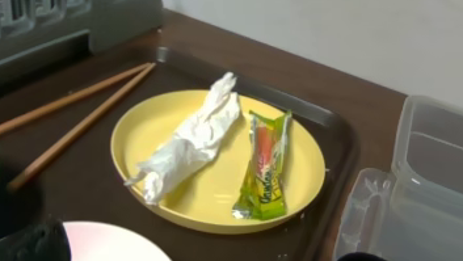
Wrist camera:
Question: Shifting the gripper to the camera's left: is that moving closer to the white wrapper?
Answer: yes

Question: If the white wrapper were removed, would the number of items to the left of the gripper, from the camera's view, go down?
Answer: yes

